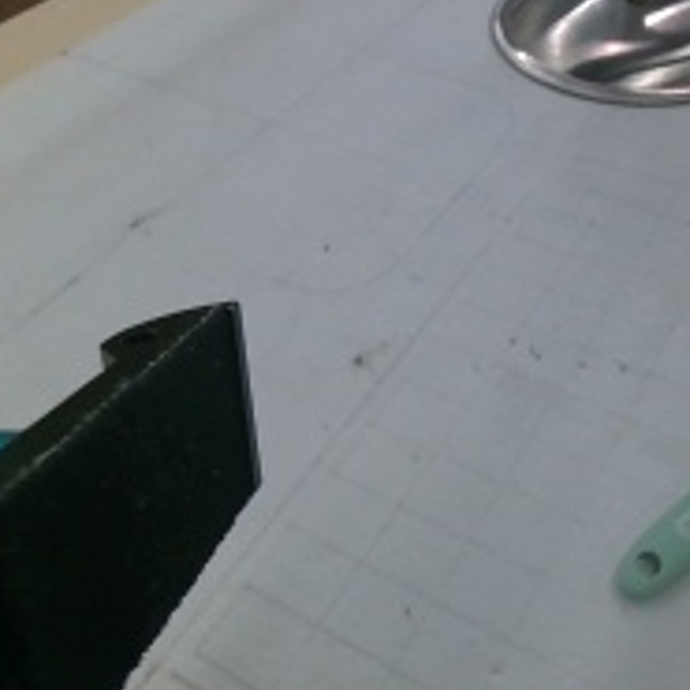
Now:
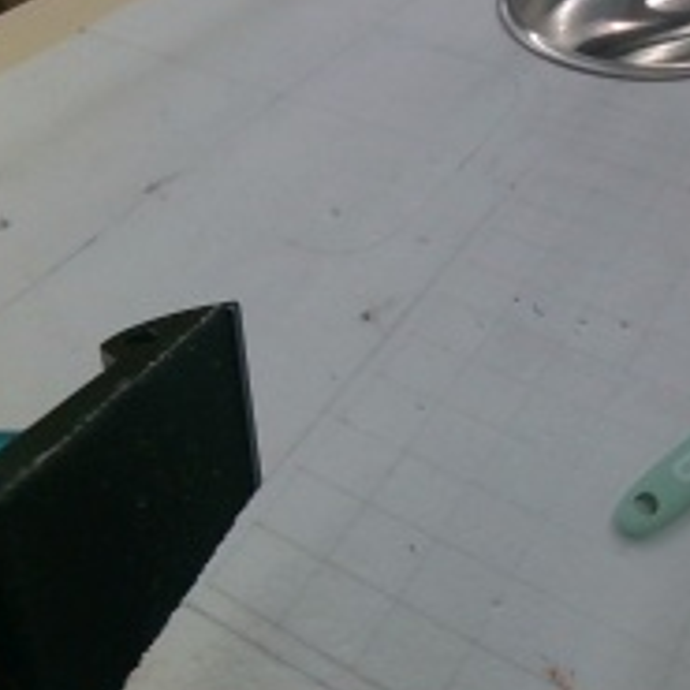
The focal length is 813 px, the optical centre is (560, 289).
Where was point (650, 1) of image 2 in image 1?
[647, 22]
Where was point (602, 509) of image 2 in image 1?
[603, 568]
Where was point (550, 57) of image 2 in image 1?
[544, 82]
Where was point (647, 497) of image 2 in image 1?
[649, 557]
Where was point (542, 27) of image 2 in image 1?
[535, 50]
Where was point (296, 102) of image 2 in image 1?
[285, 130]
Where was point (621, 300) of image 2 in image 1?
[620, 341]
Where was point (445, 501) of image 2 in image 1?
[442, 560]
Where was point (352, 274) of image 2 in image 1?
[344, 315]
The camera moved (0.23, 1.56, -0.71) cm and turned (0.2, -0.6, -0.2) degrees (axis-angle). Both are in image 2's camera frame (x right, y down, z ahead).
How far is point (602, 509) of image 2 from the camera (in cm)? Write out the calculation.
Match in image 1: (603, 568)
Lens distortion: small
Corrected for the turn = (603, 568) rotated by (-0.2, 0.6, 0.2) degrees = (611, 572)
Parallax in y = 572 − 509 = 63 px
Pixels from centre = 572 − 289 = 283 px
Depth = (focal length × move down − pixels from centre × move ahead) ÷ parallax = (813 × 1.56 − 283 × (-0.71)) ÷ 63 = (1268.28 − (-200.93)) ÷ 63 = 1469.21 ÷ 63 = 23.3 cm
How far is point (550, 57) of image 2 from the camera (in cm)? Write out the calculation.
Match in image 1: (544, 82)
Lens distortion: small
Corrected for the turn = (544, 82) rotated by (-0.2, 0.6, 0.2) degrees = (553, 85)
Parallax in y = 85 − 57 = 28 px
Pixels from centre = 85 − 289 = -204 px
Depth = (focal length × move down − pixels from centre × move ahead) ÷ parallax = (813 × 1.56 − (-204) × (-0.71)) ÷ 28 = (1268.28 − 144.84) ÷ 28 = 1123.44 ÷ 28 = 40.1 cm
